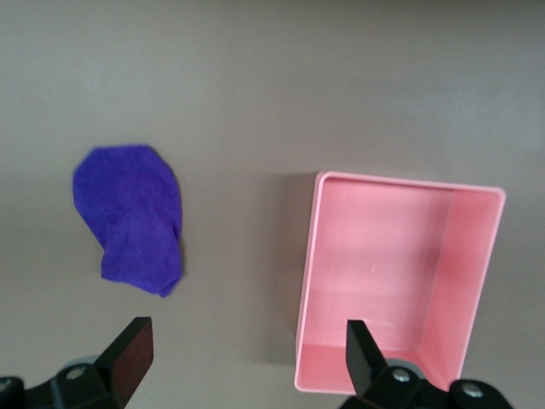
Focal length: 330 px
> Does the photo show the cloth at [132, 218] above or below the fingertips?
Above
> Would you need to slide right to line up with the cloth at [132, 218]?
No
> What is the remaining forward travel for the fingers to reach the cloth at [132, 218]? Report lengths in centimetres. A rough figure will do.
35 cm
